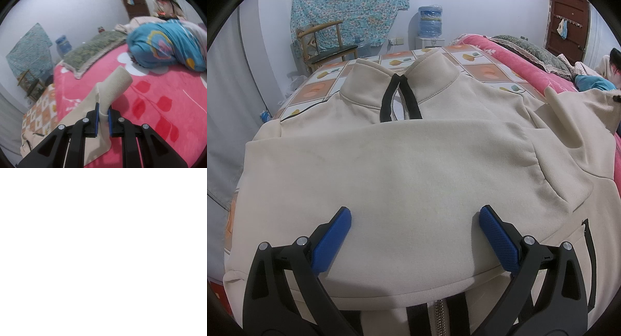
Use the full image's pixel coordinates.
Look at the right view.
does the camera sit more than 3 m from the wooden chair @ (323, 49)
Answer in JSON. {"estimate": false}
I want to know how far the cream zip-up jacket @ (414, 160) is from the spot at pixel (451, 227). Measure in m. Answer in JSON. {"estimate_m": 0.065}
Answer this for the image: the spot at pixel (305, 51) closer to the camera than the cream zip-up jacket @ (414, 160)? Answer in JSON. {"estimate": false}
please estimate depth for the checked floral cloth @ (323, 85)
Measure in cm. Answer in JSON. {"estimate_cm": 28.1}
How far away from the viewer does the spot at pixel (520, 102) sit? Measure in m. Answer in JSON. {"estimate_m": 0.202}
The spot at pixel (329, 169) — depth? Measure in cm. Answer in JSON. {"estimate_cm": 13.8}
